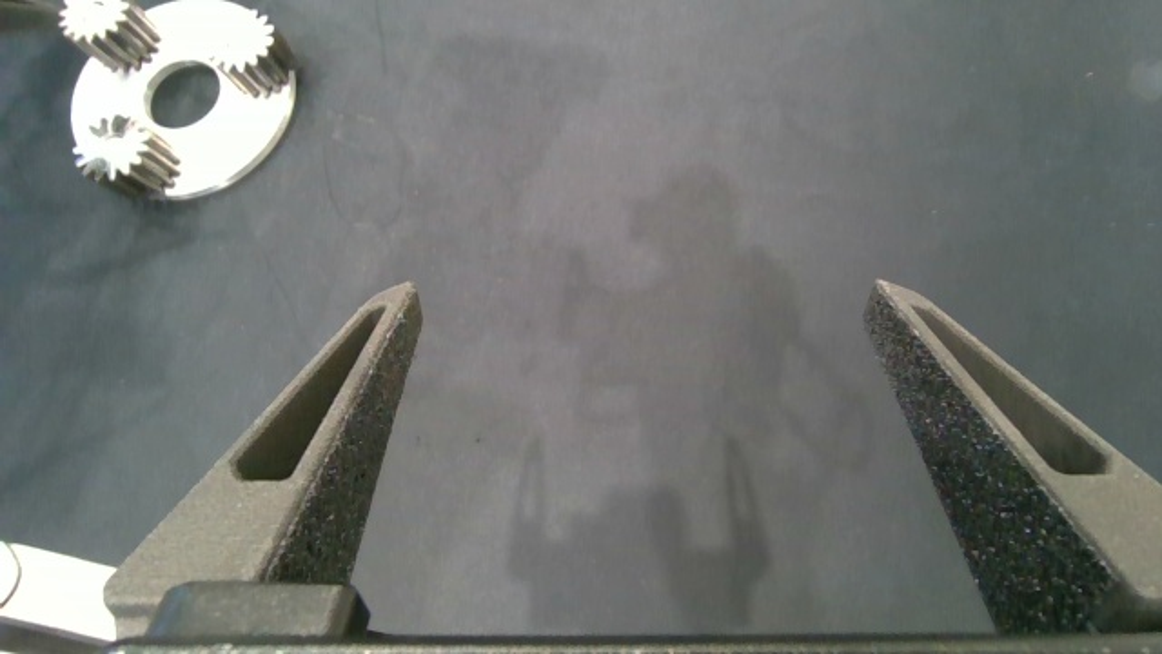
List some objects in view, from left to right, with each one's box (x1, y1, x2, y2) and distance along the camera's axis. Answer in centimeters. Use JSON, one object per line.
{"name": "white plastic part", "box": [0, 541, 116, 643], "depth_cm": 31.1}
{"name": "silver planetary gear carrier", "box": [60, 0, 296, 200], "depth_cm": 36.6}

